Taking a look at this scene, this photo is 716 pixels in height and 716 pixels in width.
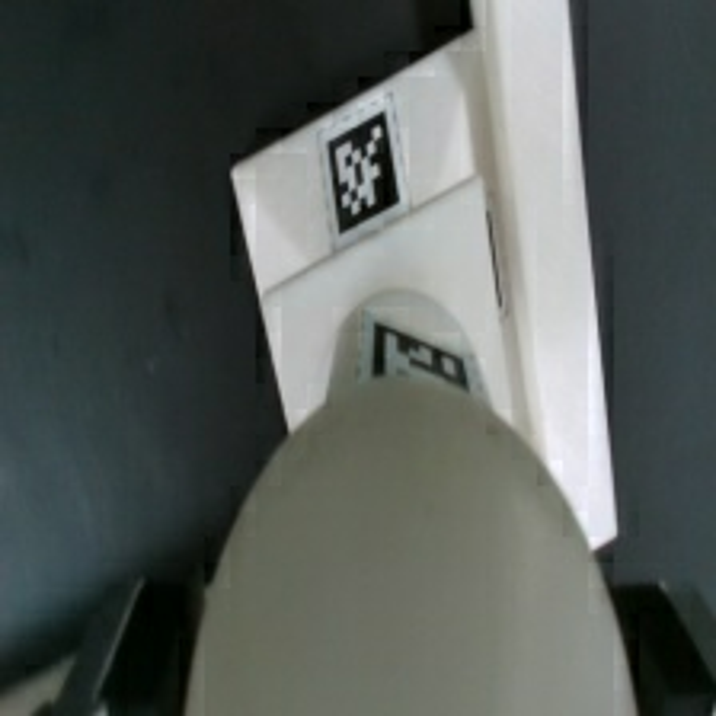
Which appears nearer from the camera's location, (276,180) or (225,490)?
(276,180)

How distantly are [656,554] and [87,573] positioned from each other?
0.788 feet

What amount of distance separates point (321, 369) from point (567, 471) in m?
0.09

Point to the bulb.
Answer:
(401, 544)

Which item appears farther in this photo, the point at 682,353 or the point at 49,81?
the point at 682,353

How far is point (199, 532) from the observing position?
0.21 m

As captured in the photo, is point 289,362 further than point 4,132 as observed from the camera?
No

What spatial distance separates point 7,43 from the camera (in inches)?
6.85

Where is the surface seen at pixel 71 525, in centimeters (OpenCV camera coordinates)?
(-12.0, 4.0, 20.9)

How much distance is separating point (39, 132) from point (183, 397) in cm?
7.2

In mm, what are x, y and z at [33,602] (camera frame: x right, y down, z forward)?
(-141, 60, 216)

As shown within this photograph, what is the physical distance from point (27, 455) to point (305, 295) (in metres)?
0.14

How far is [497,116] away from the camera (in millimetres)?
161

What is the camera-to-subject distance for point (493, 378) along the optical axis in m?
0.13

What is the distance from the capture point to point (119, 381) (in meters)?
0.20

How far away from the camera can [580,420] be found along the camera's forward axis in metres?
0.17

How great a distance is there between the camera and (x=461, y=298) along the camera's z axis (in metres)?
0.13

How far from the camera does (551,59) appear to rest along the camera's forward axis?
14.8 cm
